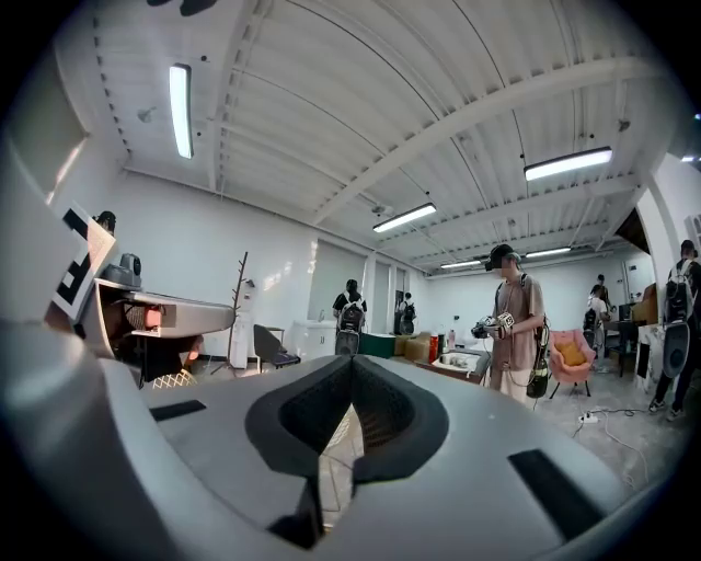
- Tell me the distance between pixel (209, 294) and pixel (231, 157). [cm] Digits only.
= 219.7
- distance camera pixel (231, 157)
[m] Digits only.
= 1.812
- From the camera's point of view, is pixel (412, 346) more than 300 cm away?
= Yep.
